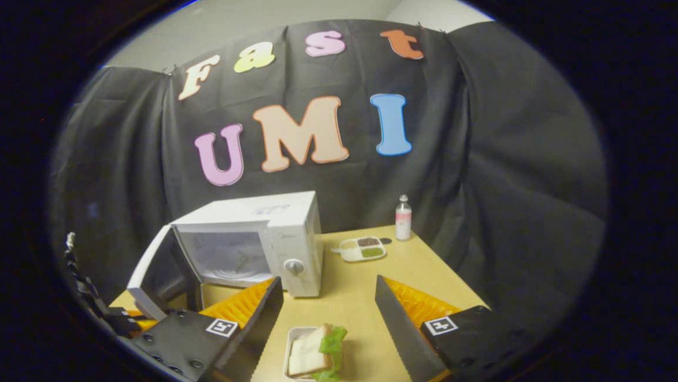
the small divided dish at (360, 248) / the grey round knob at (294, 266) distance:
32.6 cm
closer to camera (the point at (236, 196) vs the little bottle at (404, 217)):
the little bottle at (404, 217)
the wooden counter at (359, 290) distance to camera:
44.6 cm
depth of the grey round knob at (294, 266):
38.1 cm
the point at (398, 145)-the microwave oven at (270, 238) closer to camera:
the microwave oven at (270, 238)
